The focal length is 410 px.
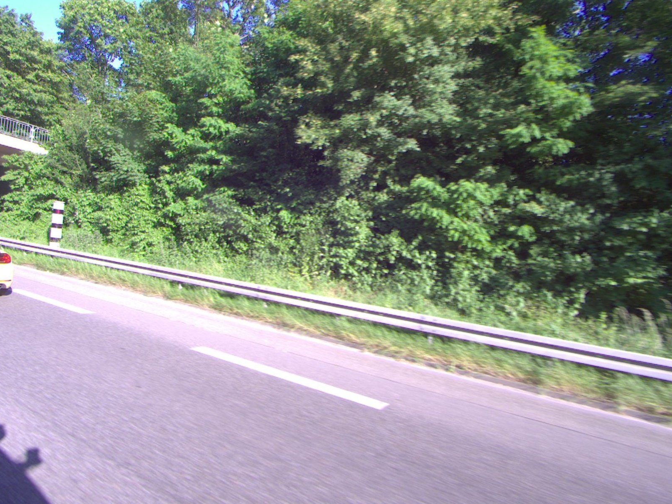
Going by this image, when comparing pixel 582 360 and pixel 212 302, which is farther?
pixel 212 302

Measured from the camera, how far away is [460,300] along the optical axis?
10.5 meters

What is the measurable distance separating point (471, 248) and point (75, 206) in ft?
59.3

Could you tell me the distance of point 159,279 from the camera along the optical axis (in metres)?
11.6

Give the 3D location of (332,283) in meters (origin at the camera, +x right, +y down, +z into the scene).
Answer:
(-0.13, 0.93, 12.58)

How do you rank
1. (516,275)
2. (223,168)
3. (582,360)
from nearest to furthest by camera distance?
(582,360), (516,275), (223,168)

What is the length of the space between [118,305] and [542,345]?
8.59 m

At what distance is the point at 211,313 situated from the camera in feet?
32.7

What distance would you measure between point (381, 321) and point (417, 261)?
3.31 meters

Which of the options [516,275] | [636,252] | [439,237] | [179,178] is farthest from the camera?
[179,178]

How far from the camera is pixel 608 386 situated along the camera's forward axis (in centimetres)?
659

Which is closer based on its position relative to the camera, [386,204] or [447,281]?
[447,281]

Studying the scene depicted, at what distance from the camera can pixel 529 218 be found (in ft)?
36.0

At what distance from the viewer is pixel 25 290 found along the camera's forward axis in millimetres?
7429

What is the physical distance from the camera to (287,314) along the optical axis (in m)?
9.22

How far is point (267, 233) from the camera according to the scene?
1348 cm

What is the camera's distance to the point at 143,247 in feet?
51.5

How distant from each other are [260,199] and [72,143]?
15.5m

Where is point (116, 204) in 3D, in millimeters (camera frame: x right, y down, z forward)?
(-9838, -2055, 18109)

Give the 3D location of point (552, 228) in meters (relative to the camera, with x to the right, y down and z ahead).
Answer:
(5.03, -0.52, 9.98)

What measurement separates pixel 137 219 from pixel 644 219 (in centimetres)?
1665

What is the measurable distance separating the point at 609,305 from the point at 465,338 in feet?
13.4

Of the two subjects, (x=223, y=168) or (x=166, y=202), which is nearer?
(x=223, y=168)
